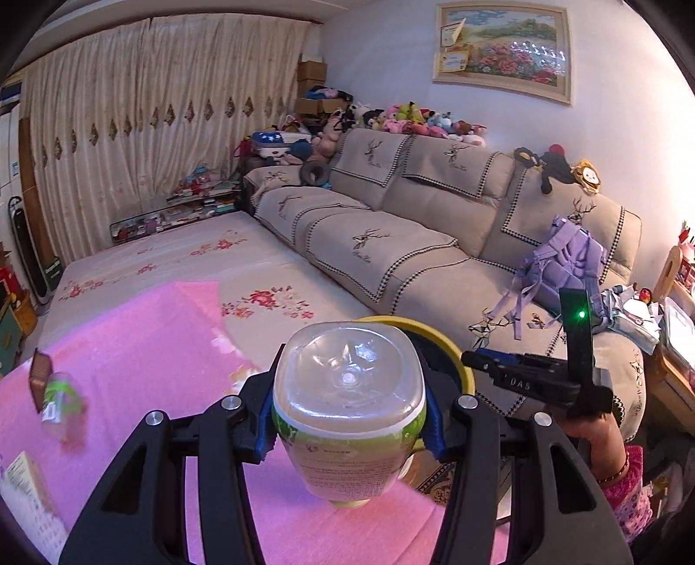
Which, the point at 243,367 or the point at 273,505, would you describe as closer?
the point at 273,505

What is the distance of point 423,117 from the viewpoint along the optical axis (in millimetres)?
1545

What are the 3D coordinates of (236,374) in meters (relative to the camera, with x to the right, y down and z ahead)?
(-0.124, 0.100, 0.276)

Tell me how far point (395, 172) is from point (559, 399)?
1.731 metres

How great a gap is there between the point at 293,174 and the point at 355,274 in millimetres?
1244

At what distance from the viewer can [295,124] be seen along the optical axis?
2.272 metres

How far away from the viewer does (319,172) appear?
6.712 ft

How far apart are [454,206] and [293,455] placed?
58.17 inches

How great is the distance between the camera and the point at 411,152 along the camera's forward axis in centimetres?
154.6

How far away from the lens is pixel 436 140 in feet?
4.694

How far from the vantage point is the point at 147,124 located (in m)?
1.615

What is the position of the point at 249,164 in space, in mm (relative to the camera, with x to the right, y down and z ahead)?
(-831, -1064, 2048)

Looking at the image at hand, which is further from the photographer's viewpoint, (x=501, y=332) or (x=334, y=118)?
(x=334, y=118)

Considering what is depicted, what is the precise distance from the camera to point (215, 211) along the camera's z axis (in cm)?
213.5

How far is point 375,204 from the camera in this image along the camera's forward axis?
1756mm

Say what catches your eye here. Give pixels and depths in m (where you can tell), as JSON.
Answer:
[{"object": "brown packet", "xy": [40, 379]}, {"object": "pink tablecloth", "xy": [152, 347], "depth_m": 0.278}, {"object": "clear plastic bottle", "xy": [347, 391]}, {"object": "white printed box", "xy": [26, 486]}, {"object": "small green-labelled bottle", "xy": [60, 399]}]

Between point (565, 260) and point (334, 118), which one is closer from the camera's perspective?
point (565, 260)

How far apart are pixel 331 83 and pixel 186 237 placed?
2.090 m
